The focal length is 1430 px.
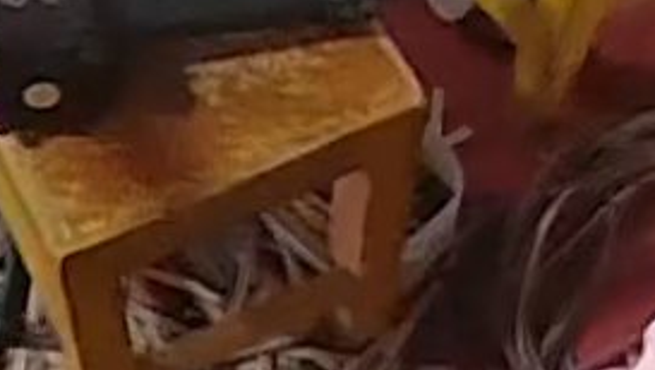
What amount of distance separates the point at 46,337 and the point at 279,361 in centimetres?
14.9

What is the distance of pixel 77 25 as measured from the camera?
25.42 inches

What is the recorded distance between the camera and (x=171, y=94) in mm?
684

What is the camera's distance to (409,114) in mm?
691

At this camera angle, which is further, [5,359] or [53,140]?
[5,359]

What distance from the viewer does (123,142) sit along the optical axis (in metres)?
0.671

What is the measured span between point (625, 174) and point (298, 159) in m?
0.360

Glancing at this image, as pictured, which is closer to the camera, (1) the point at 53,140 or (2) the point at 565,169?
(1) the point at 53,140

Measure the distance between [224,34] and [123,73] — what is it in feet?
0.180

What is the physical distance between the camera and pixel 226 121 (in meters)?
0.684

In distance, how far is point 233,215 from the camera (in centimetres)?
69.3

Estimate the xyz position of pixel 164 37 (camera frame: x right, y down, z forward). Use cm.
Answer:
(-7.8, -7.0, 67.8)

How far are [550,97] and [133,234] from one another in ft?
1.314

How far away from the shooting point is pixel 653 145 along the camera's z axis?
978mm

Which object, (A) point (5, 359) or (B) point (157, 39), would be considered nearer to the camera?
(B) point (157, 39)

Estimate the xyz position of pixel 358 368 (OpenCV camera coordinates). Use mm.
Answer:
(19, 113, 885)

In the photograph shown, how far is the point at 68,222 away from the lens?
2.115ft

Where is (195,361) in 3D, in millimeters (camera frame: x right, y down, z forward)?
(-74, 99, 805)

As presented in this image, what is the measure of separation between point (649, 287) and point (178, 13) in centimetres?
40.0

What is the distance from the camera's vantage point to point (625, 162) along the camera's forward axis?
972 mm

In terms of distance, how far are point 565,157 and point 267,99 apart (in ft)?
1.124
